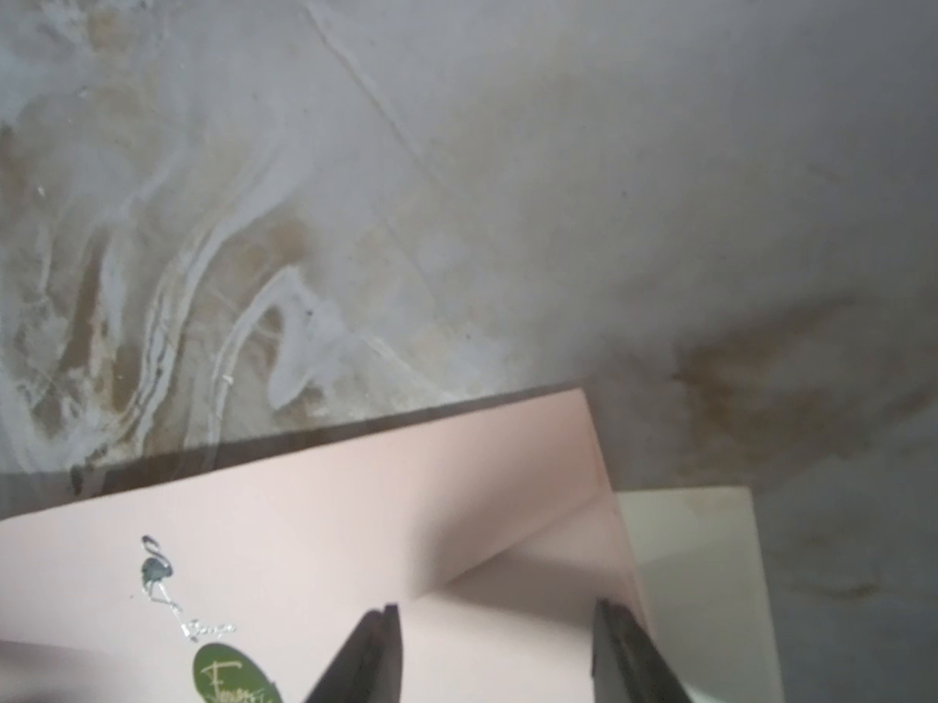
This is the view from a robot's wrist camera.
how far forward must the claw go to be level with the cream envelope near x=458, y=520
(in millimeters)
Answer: About 13 mm.
